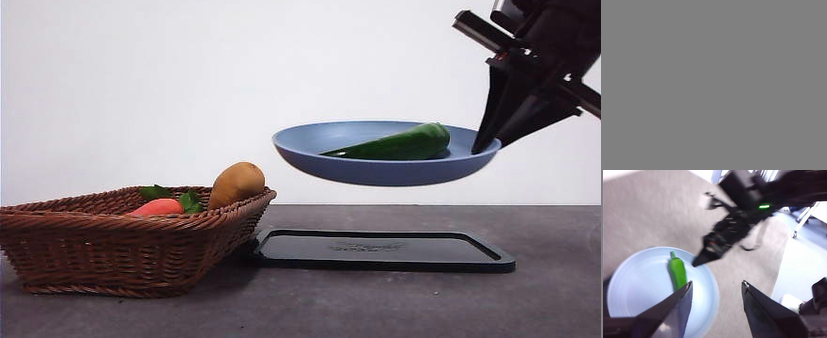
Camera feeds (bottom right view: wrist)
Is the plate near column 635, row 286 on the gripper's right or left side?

left

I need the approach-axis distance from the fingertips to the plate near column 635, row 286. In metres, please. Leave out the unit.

0.152

